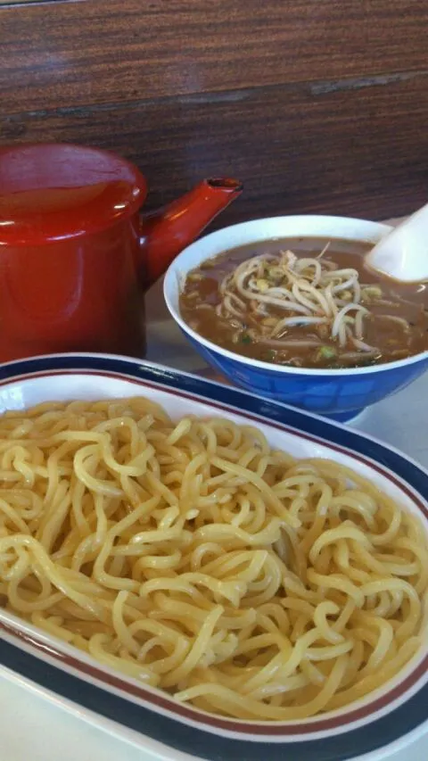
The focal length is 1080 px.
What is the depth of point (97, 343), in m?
0.605
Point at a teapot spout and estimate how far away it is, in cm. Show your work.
Position in the image: (181, 224)
Edge pixels: (142, 263), (234, 179)
Span in the image = sqrt((234 - 142)^2 + (263 - 179)^2) = 125 px
Real span: about 7.0 cm
Distance = focal length * real span / span in the image = 1080 * 7.0 / 125 = 60.5 cm
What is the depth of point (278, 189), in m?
0.757
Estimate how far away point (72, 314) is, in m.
0.584
